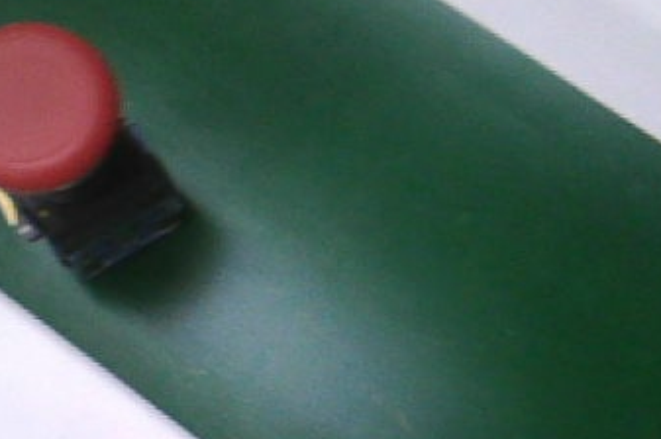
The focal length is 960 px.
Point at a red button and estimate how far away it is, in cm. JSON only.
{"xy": [28, 100], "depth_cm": 19.7}
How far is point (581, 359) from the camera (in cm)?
26.9
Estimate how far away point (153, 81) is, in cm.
28.7
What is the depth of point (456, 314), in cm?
27.2
